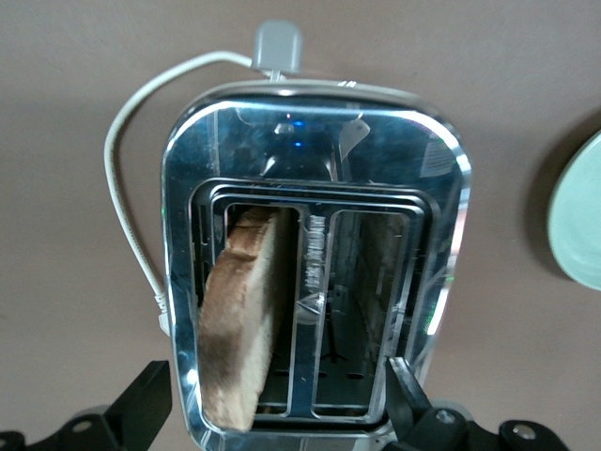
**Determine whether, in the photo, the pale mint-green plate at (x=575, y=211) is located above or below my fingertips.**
In the photo, the pale mint-green plate at (x=575, y=211) is above the fingertips.

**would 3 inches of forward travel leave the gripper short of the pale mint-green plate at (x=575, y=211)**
yes

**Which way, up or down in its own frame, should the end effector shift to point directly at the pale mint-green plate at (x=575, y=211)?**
The gripper should go up.

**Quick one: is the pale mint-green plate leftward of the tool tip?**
no

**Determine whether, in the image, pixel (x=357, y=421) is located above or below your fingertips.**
In the image, pixel (x=357, y=421) is below the fingertips.

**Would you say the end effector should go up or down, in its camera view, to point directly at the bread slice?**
Needs to go up.

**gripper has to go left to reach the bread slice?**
yes

